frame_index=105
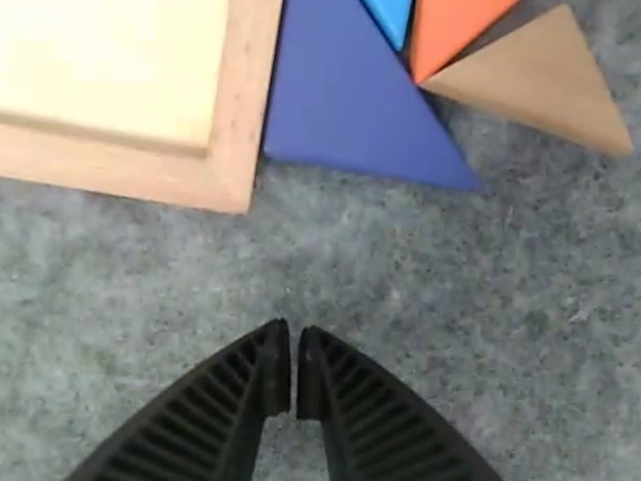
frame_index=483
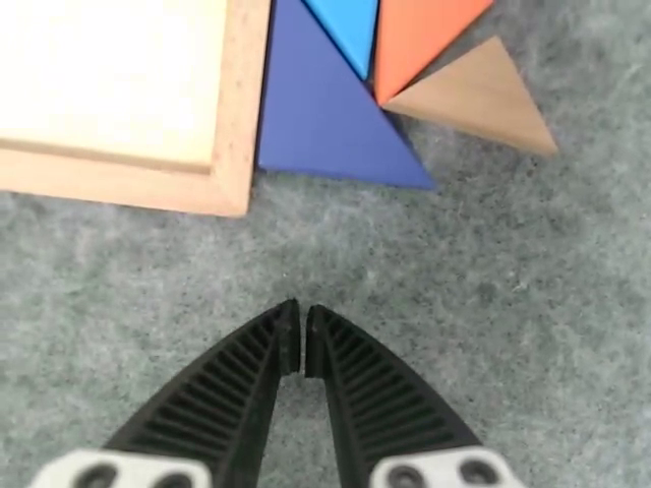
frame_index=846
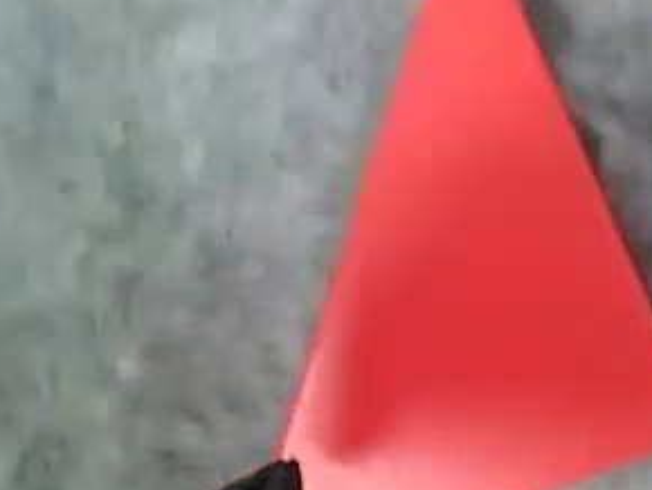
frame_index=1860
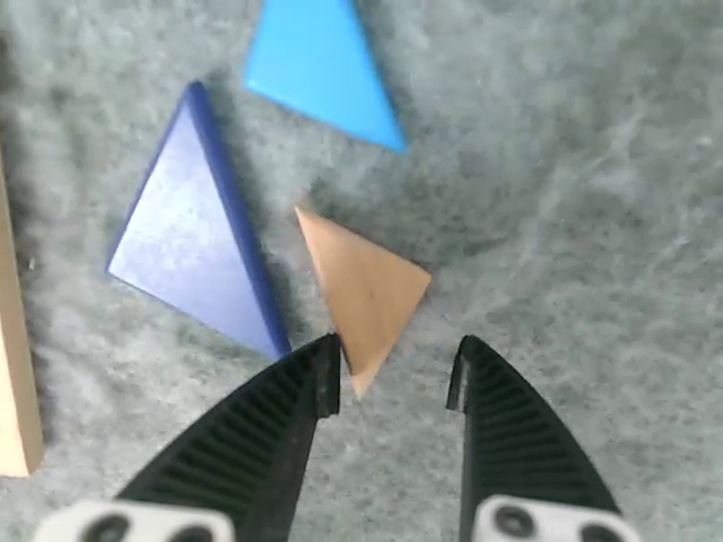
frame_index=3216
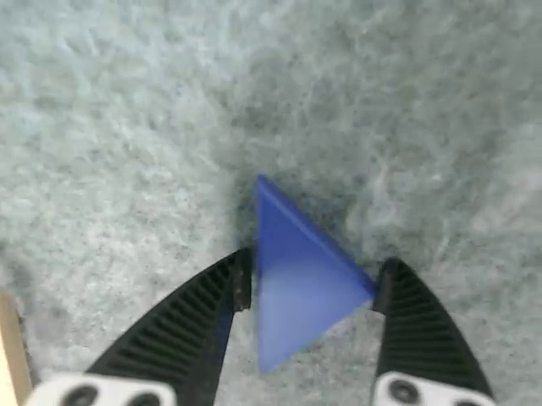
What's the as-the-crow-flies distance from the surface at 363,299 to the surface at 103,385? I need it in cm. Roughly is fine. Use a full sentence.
The 3D distance between the surface at 363,299 and the surface at 103,385 comes to 7 centimeters.
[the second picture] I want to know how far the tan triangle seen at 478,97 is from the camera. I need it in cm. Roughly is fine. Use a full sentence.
The photo places the tan triangle seen at 478,97 at a depth of 12 centimeters.
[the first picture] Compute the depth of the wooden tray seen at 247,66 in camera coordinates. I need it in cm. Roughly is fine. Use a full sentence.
The z-distance from the camera to the wooden tray seen at 247,66 is 12 centimeters.
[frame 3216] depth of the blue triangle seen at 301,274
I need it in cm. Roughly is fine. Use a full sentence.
The camera sees the blue triangle seen at 301,274 at a depth of 11 centimeters.
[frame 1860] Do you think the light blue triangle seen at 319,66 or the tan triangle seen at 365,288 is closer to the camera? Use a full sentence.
Of the light blue triangle seen at 319,66 and the tan triangle seen at 365,288, the shallower in depth is the light blue triangle.
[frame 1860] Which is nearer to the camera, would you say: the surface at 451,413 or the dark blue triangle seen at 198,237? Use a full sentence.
Of the dark blue triangle seen at 198,237 and the surface at 451,413, the one nearer the lens is the dark blue triangle seen at 198,237.
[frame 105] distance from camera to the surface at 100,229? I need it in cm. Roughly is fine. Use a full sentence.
The distance from the camera to the surface at 100,229 comes out to 13 centimeters.
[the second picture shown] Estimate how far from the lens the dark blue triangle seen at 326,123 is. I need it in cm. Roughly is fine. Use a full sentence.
The estimated depth of the dark blue triangle seen at 326,123 from the camera is 12 centimeters.
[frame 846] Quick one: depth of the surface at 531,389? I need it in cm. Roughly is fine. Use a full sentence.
In camera coordinates, the surface at 531,389 has a depth of 13 centimeters.
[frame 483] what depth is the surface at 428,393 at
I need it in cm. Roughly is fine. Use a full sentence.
The surface at 428,393 lies at roughly 9 centimeters from the camera.
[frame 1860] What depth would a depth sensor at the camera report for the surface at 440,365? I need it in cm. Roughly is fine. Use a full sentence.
Looking through the camera, the surface at 440,365 is about 14 centimeters away.
